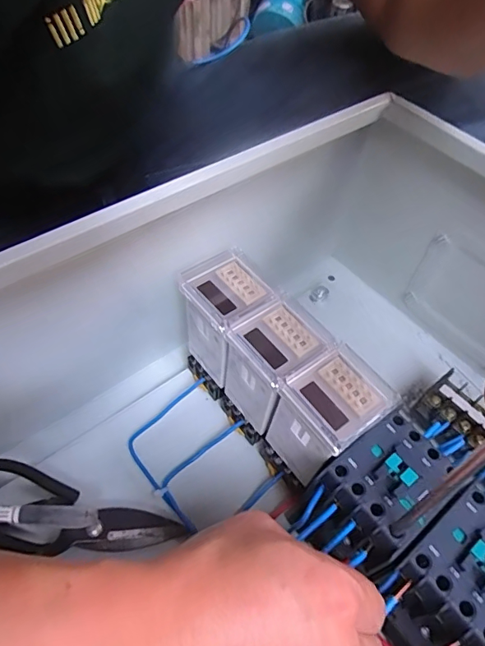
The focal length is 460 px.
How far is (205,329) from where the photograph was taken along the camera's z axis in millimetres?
328

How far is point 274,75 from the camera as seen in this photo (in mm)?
410

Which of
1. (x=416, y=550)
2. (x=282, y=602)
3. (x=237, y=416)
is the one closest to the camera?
(x=282, y=602)

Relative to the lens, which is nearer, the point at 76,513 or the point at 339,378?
the point at 339,378

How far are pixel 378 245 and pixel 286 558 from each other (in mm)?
338

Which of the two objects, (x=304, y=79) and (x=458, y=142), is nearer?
(x=458, y=142)

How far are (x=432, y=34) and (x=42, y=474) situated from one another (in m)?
0.386

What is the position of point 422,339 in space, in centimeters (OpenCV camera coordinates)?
(18.1, 1.6, 46.3)

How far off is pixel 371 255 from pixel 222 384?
220 mm

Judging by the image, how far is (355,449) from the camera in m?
0.273

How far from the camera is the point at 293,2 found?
1244 mm

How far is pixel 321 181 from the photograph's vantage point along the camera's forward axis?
17.65 inches

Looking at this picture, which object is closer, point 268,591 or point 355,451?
point 268,591

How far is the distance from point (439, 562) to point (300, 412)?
0.343ft

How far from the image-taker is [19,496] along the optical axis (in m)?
0.330

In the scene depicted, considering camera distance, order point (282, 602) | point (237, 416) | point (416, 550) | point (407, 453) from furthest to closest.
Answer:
point (237, 416) > point (407, 453) > point (416, 550) > point (282, 602)

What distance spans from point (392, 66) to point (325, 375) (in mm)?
250

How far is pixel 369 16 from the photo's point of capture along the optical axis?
0.320m

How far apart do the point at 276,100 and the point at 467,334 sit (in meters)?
0.274

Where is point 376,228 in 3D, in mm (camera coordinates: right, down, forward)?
(129, -91, 442)

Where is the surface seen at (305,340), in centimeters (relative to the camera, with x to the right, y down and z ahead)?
(4.0, 1.1, 29.6)

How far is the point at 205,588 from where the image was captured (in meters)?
0.177

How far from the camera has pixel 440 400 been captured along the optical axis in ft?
1.192
